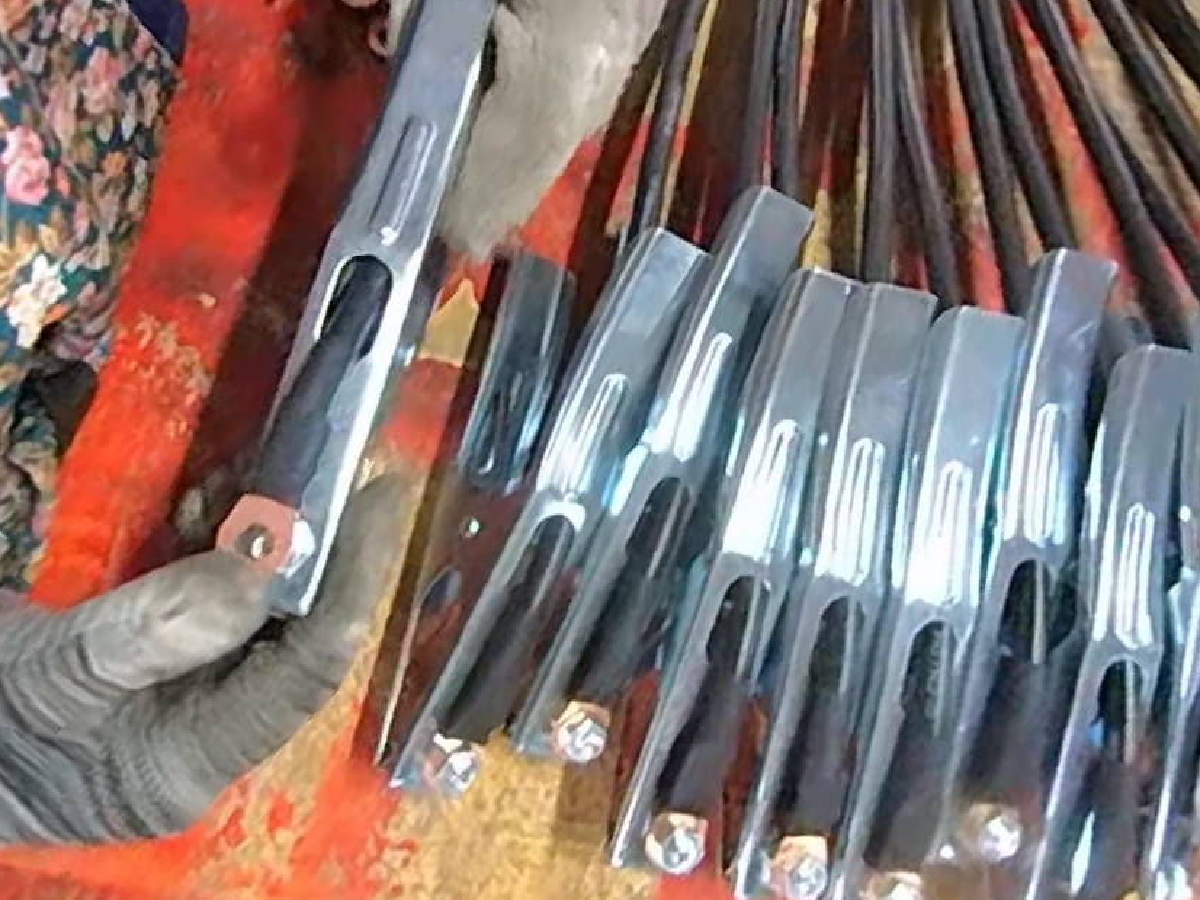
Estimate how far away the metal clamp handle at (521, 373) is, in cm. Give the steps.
Opposite edges: (543, 257), (492, 489)
Actual size: about 7.8 cm
Size in the image = sqrt((543 - 492)^2 + (489 - 257)^2) = 238 px
Focal length: about 1080 px
Depth = focal length * actual size / size in the image = 1080 * 7.8 / 238 = 35.4 cm
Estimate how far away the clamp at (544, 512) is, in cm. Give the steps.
Opposite edges: (673, 232), (397, 785)
Actual size: about 17.3 cm
Size in the image = sqrt((673 - 397)^2 + (785 - 232)^2) = 618 px
Depth = focal length * actual size / size in the image = 1080 * 17.3 / 618 = 30.2 cm
